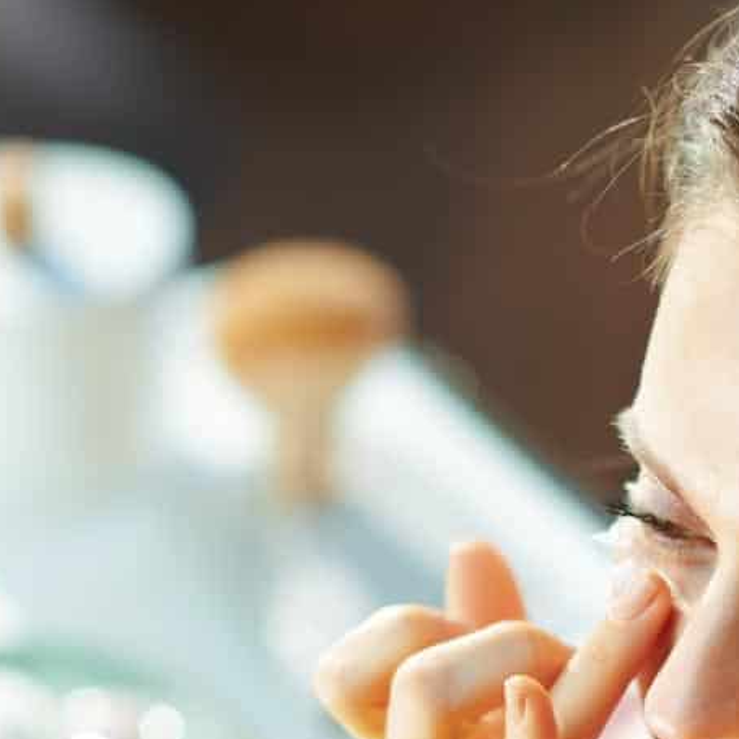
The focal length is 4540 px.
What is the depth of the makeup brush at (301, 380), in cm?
154.3
